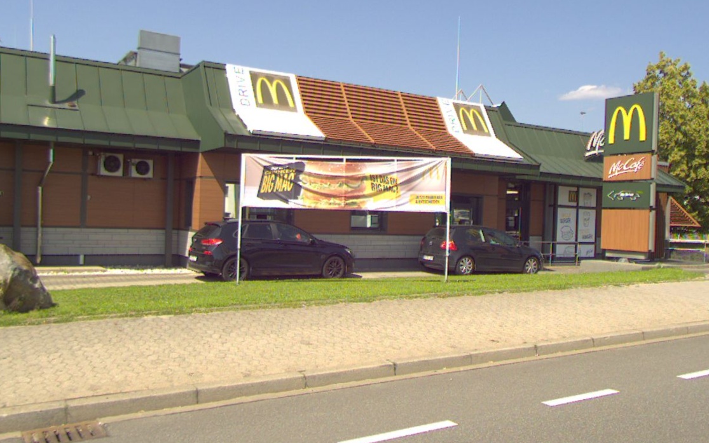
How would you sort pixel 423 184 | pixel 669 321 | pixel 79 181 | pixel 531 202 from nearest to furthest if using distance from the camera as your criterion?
1. pixel 669 321
2. pixel 423 184
3. pixel 79 181
4. pixel 531 202

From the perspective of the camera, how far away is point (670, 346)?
7536 mm

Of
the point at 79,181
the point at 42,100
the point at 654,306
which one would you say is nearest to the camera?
the point at 654,306

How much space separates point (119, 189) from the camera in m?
17.0

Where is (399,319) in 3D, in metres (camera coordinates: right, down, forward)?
(0.58, 1.24, 8.26)

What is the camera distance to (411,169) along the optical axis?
1202cm

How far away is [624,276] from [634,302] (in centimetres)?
320

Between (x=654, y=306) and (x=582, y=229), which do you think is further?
(x=582, y=229)

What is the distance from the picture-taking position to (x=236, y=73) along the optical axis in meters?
16.6

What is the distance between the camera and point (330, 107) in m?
17.8

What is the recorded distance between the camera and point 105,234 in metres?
16.8

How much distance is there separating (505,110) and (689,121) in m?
21.4

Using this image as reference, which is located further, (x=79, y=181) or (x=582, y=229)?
(x=582, y=229)

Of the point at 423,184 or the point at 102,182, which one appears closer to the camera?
the point at 423,184

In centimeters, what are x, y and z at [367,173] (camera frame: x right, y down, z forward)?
(25, -88, 1212)

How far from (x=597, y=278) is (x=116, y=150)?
12.2 metres

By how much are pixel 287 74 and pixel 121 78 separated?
14.7 ft

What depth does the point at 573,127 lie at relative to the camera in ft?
88.3

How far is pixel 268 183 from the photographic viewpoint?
12316 millimetres

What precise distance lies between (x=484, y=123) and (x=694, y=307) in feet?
38.5

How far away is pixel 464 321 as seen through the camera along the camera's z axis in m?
8.24

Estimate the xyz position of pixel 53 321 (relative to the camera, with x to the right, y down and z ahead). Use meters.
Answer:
(-3.48, 1.11, 7.19)

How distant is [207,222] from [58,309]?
274 inches
